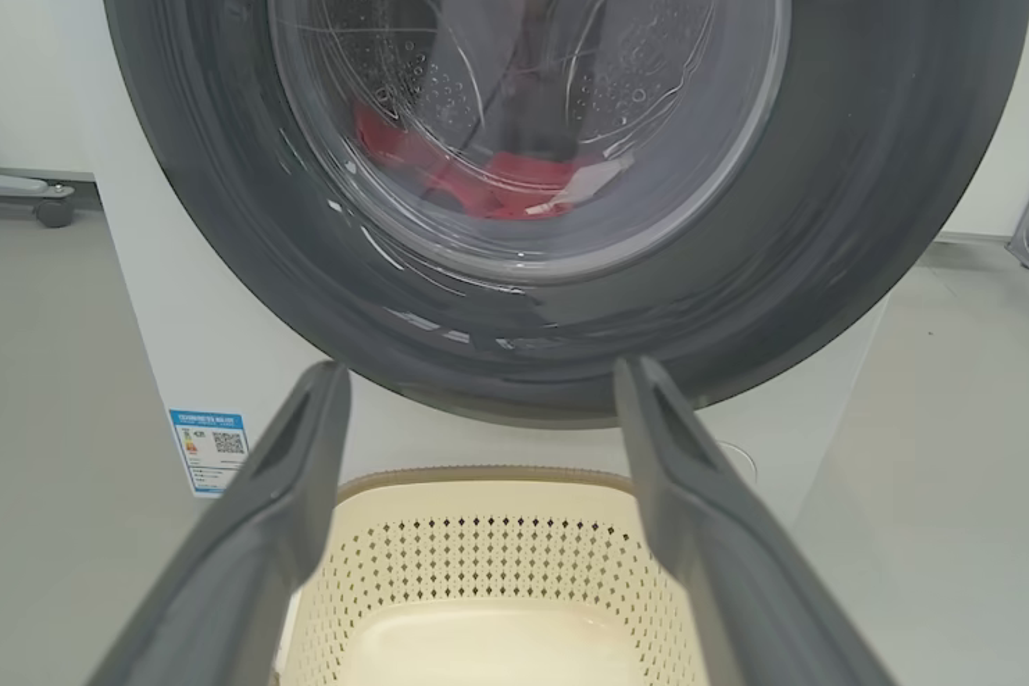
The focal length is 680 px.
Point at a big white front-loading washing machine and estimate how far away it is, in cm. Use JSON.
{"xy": [542, 40], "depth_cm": 43.4}
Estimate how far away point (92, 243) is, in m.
1.082
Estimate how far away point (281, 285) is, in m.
0.445
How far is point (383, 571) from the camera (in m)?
0.533
